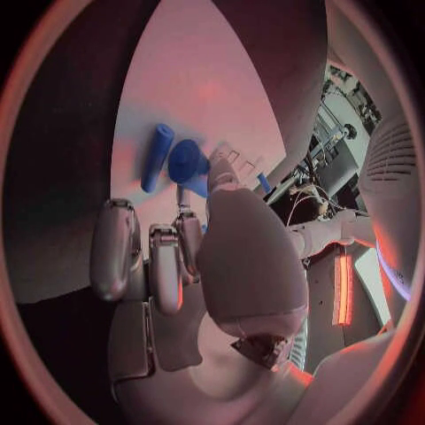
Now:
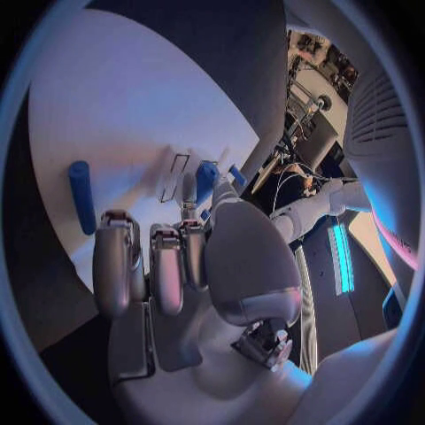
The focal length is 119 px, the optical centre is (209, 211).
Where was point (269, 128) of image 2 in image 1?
[296, 147]
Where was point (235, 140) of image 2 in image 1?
[269, 151]
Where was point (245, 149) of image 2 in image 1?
[274, 161]
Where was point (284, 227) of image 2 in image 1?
[296, 242]
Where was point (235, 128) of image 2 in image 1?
[272, 141]
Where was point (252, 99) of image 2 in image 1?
[289, 120]
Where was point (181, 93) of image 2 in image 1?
[246, 103]
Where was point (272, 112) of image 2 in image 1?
[301, 134]
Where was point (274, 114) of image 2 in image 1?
[303, 135]
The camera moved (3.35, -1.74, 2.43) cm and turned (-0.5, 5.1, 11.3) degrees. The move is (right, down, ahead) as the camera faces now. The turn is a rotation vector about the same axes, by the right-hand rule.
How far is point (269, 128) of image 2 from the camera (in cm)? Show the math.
Same point in image 1: (296, 147)
Lens distortion: too large to triangulate
Depth ≈ 30.5 cm
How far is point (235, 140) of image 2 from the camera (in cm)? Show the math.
Same point in image 1: (269, 151)
Lens distortion: too large to triangulate
Depth ≈ 20.0 cm
